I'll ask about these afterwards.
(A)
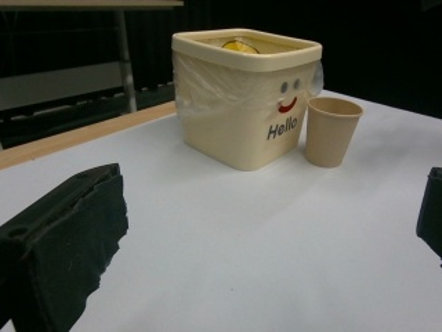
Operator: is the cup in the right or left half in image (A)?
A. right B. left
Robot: A
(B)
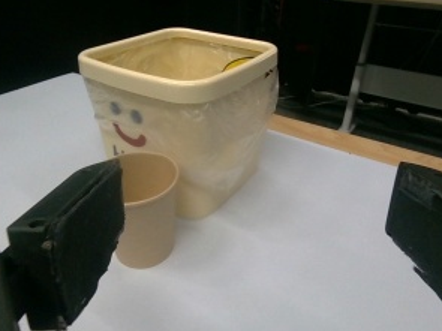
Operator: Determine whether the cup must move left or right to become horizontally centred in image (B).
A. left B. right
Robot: B
